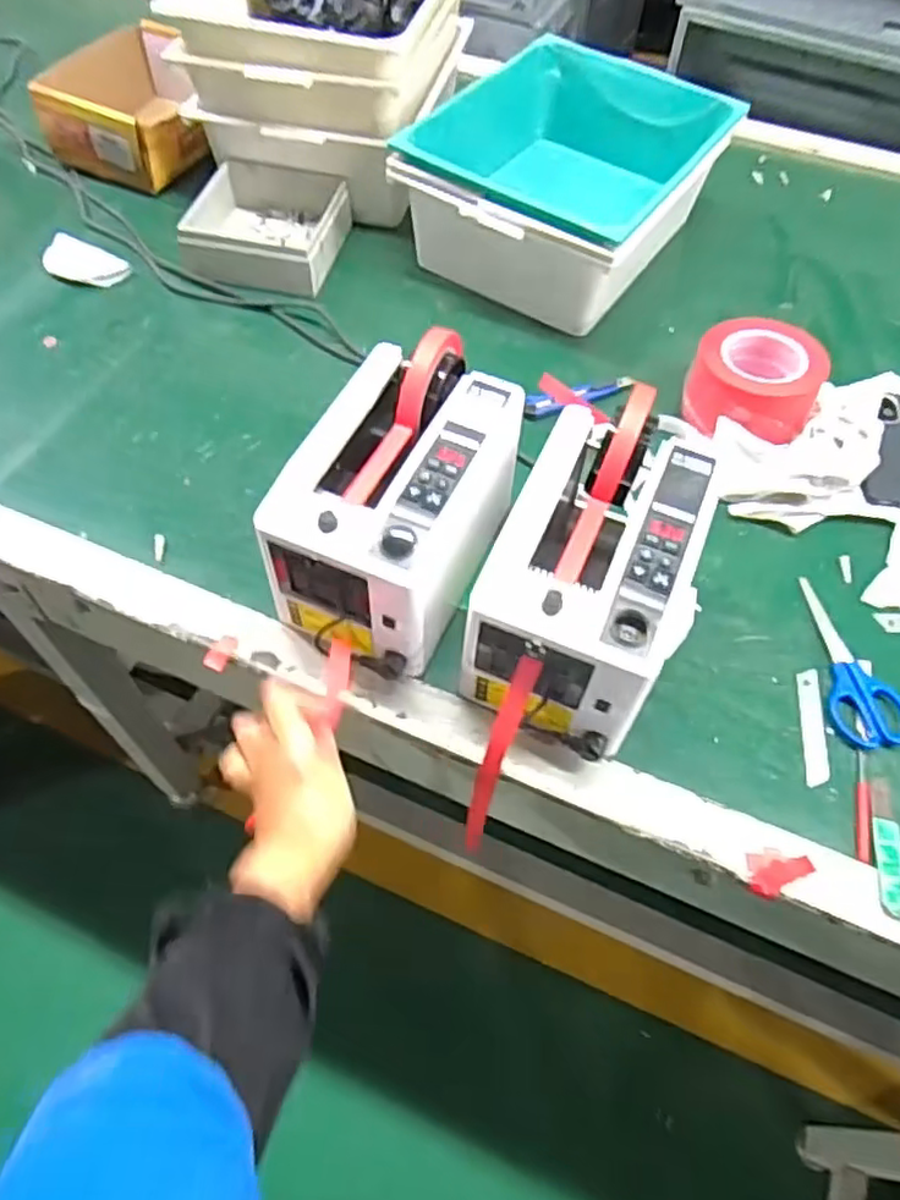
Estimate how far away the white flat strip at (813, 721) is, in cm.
62.2
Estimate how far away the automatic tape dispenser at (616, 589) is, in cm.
59.6
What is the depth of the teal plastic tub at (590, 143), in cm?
91.8
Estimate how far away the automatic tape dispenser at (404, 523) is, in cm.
60.9
